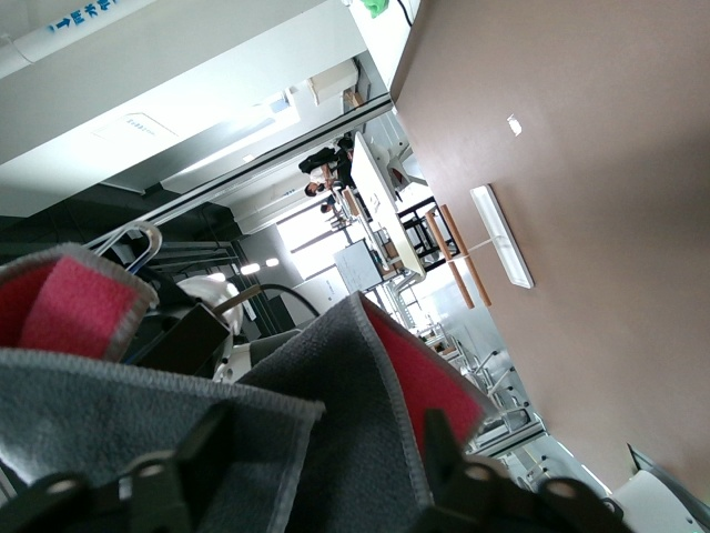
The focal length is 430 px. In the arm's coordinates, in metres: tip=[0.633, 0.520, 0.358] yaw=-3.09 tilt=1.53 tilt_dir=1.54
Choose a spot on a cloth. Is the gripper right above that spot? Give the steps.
Cloth: pixel (363, 480)
Going straight down, the gripper lands at: (401, 389)
Offset right in the picture ≈ 0.017 m, after correcting for the viewing angle (in raw pixels, the point is left of the landing spot)
Offset up in the picture ≈ 0.017 m, after correcting for the viewing angle (in raw pixels, the point is below the landing spot)
Picture right, in the arm's axes = (cos(yaw), sin(yaw)) = (cos(-3.09), sin(-3.09)) = (-0.999, -0.052)
Picture up, in the arm's axes = (-sin(yaw), cos(yaw)) = (0.052, -0.999)
Move = offset right · picture right + offset up · picture up = 0.017 · (-0.999, -0.052) + 0.017 · (0.052, -0.999) = (-0.016, -0.018) m
Target = tip + move = (0.633, 0.520) + (-0.016, -0.018) = (0.617, 0.502) m
Length of the move = √((-0.016)² + (-0.018)²) = 0.024 m
Lined up (within 0.02 m)? 0.024 ≥ 0.02, so no
